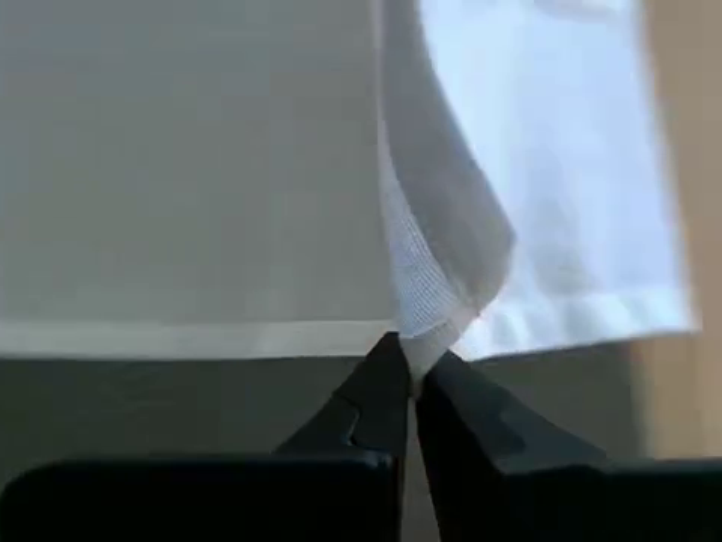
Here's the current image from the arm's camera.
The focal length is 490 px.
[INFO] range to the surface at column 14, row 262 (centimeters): 18
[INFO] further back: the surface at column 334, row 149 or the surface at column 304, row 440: surface at column 334, row 149
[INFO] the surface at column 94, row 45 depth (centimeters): 18
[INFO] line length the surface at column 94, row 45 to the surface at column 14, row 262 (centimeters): 9
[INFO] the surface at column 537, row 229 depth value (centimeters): 19
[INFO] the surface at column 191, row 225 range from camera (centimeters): 19
